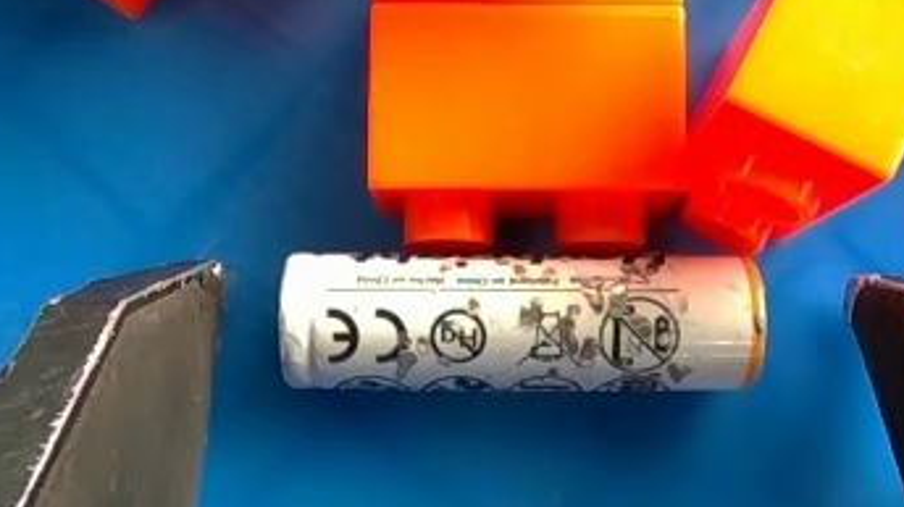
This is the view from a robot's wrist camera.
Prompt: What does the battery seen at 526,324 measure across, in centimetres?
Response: 1.3 centimetres

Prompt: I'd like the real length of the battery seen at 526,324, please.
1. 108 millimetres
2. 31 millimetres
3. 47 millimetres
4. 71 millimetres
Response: 3.

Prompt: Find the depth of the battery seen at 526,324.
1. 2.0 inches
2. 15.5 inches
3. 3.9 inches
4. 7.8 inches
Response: 3.

